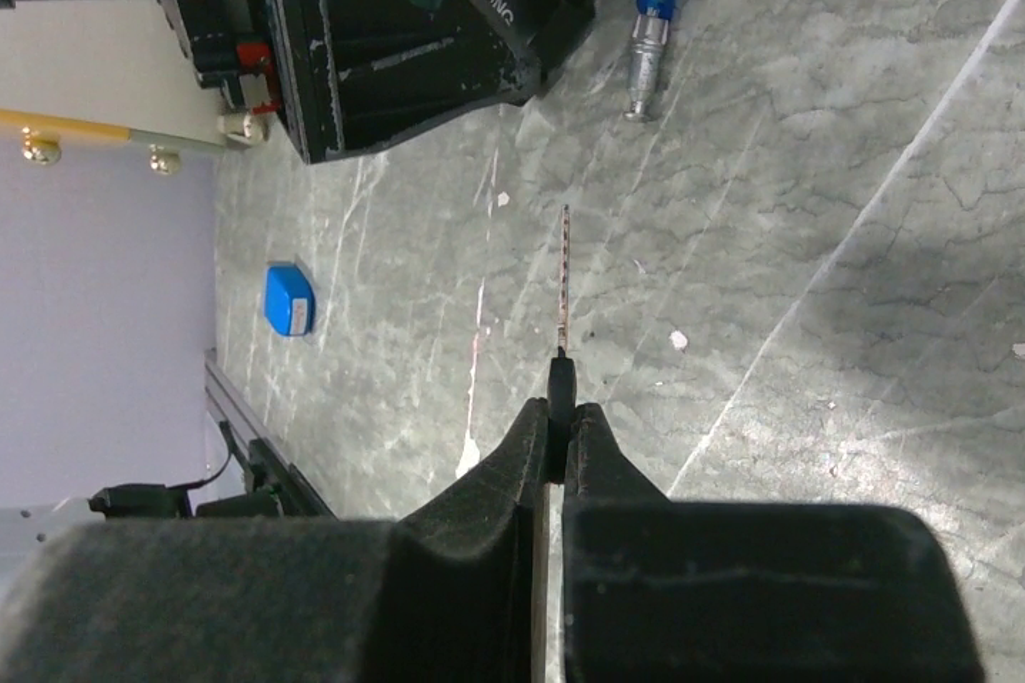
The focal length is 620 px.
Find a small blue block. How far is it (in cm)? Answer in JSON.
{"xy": [286, 290], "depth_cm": 43.9}
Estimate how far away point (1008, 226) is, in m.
0.137
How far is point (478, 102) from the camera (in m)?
0.201
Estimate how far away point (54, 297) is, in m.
0.596
